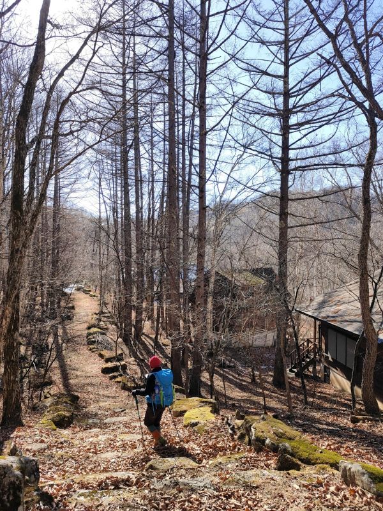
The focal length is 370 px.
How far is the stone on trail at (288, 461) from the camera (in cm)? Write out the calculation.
Endpoints: (275, 464), (300, 464)
Physical span ≈ 35.4 cm
Span in the image = 300 - 275 = 25 px
Depth = focal length · physical span / span in the image = 370 · 35.4 / 25 = 523.9 cm
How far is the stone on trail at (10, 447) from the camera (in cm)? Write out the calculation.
Endpoints: (0, 453), (21, 453)
Physical span ≈ 37.5 cm
Span in the image = 21 - 0 = 21 px
Depth = focal length · physical span / span in the image = 370 · 37.5 / 21 = 660.7 cm
